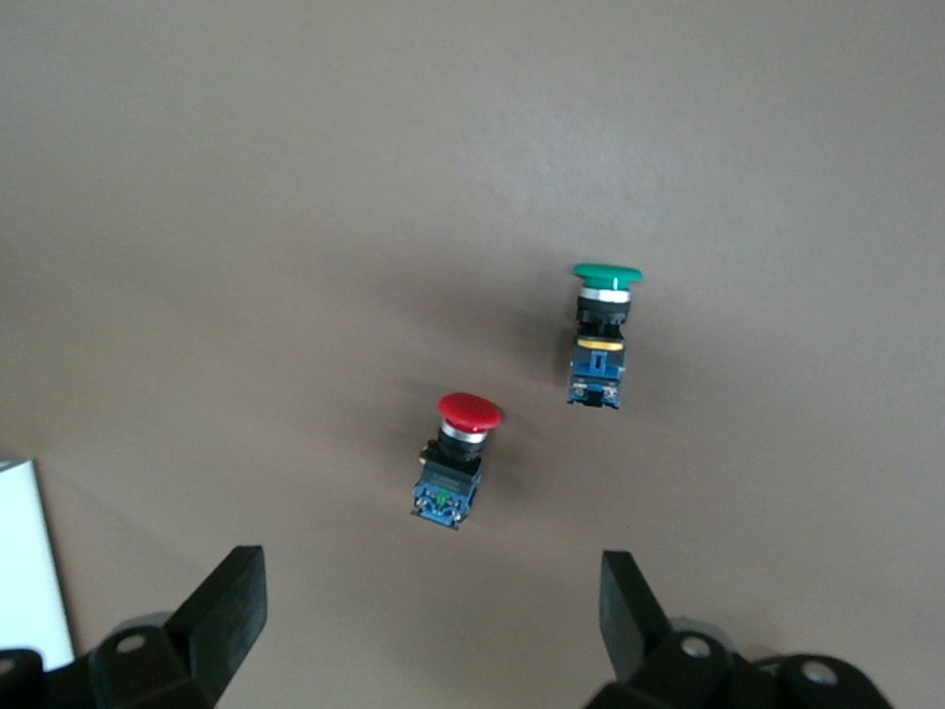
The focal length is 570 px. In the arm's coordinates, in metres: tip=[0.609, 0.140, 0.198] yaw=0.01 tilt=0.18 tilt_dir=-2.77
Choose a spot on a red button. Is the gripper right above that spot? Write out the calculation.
Red button: at (467, 412)
Spot straight below the gripper: (508, 395)
Offset right in the picture ≈ -0.022 m
Offset up in the picture ≈ -0.006 m
Picture right, in the arm's axes = (cos(yaw), sin(yaw)) = (cos(0.01), sin(0.01)) = (1.000, 0.010)
Picture up, in the arm's axes = (-sin(yaw), cos(yaw)) = (-0.010, 1.000)
Move = offset right * picture right + offset up * picture up = -0.022 * (1.000, 0.010) + (-0.006) * (-0.010, 1.000) = (-0.022, -0.006) m
Target = tip + move = (0.609, 0.140) + (-0.022, -0.006) = (0.587, 0.134) m
Length of the move = sqrt((-0.022)^2 + (-0.006)^2) = 0.023 m
Lined up (within 0.02 m)? 0.023 >= 0.02, so no
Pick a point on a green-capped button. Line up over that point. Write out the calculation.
Green-capped button: at (601, 276)
Spot straight below the gripper: (508, 395)
Offset right in the picture ≈ 0.053 m
Offset up in the picture ≈ 0.074 m
Picture right, in the arm's axes = (cos(yaw), sin(yaw)) = (cos(0.01), sin(0.01)) = (1.000, 0.010)
Picture up, in the arm's axes = (-sin(yaw), cos(yaw)) = (-0.010, 1.000)
Move = offset right * picture right + offset up * picture up = 0.053 * (1.000, 0.010) + 0.074 * (-0.010, 1.000) = (0.052, 0.075) m
Target = tip + move = (0.609, 0.140) + (0.052, 0.075) = (0.661, 0.215) m
Length of the move = sqrt(0.052^2 + 0.075^2) = 0.091 m
Lined up already (within 0.02 m)? 0.091 >= 0.02, so no
